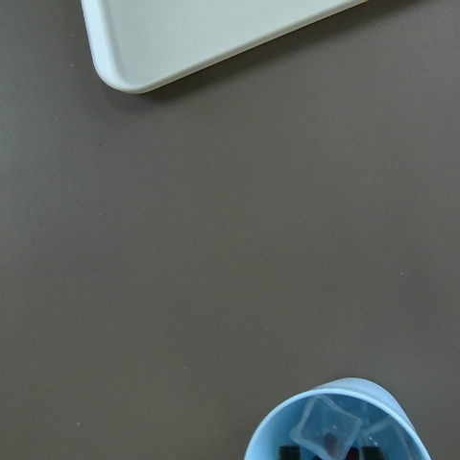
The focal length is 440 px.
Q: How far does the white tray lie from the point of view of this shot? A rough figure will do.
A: 31 centimetres.
